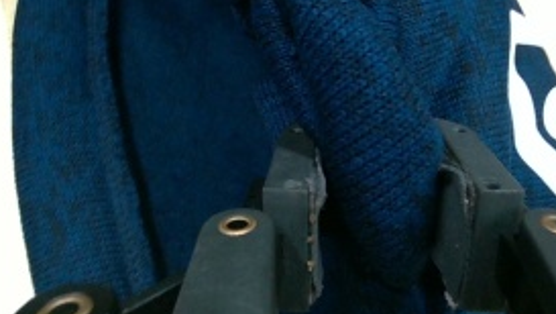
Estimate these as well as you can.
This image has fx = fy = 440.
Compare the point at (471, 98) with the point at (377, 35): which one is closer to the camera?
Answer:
point at (377, 35)
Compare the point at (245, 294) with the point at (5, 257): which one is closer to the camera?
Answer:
point at (245, 294)
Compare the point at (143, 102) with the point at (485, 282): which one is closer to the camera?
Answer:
point at (485, 282)
